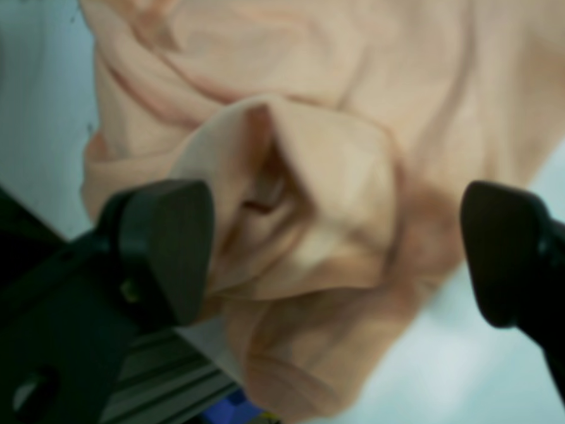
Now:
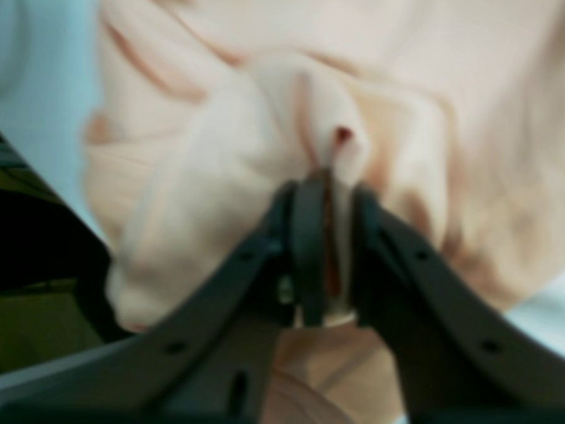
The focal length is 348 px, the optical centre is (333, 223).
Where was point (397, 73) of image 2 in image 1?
[365, 118]
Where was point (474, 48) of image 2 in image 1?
[418, 103]
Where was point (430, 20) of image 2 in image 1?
[388, 82]
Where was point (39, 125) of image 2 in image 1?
[17, 147]
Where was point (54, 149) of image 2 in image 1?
[34, 170]
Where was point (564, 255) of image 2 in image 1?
hidden
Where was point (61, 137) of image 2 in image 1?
[43, 159]
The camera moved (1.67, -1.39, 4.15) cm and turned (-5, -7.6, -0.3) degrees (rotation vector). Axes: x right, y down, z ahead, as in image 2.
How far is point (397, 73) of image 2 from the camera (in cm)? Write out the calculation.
Same point in image 1: (365, 118)
Lens distortion: small
Without the rotation = (365, 118) rotated by (5, 7.6, 0.3) degrees = (415, 81)
Shift in x = 415 − 397 = 18 px
Pixels from centre = 415 − 333 = 82 px
Depth = (focal length × move right − pixels from centre × move ahead) / shift = (348 × 1.67 − 82 × 4.15) / 18 = (581.16 − 340.3) / 18 = 240.86 / 18 = 13.4 cm
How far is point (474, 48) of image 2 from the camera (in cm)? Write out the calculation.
Same point in image 1: (418, 103)
Lens distortion: small
Without the rotation = (418, 103) rotated by (5, 7.6, 0.3) degrees = (474, 62)
Shift in y = 62 − 48 = 14 px
Pixels from centre = 62 − 223 = -161 px
Depth = (focal length × move down − pixels from centre × move ahead) / shift = (348 × (-1.39) − (-161) × 4.15) / 14 = (-483.72 − (-668.15)) / 14 = 184.43 / 14 = 13.2 cm
